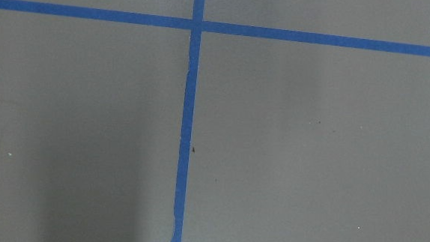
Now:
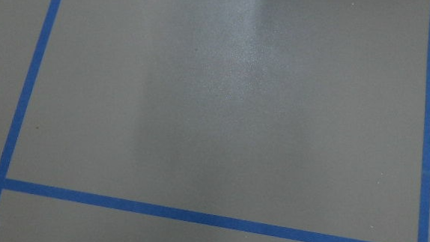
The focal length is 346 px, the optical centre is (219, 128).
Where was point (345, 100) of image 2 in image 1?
out of view
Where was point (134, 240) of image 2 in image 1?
out of view
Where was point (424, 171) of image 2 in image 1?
out of view
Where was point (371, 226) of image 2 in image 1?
[150, 1]
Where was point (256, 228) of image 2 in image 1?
[32, 9]
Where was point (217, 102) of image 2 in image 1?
out of view
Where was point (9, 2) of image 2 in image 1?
out of view
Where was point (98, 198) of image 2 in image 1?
out of view
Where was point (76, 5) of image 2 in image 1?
out of view
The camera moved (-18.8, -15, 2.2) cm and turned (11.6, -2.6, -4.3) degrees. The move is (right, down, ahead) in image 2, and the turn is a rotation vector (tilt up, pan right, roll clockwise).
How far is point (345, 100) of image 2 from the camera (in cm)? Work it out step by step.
Same point in image 1: out of view, so can't triangulate
Depth ≈ 35.1 cm
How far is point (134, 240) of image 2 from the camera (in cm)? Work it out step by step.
Same point in image 1: out of view, so can't triangulate
Depth ≈ 31.9 cm
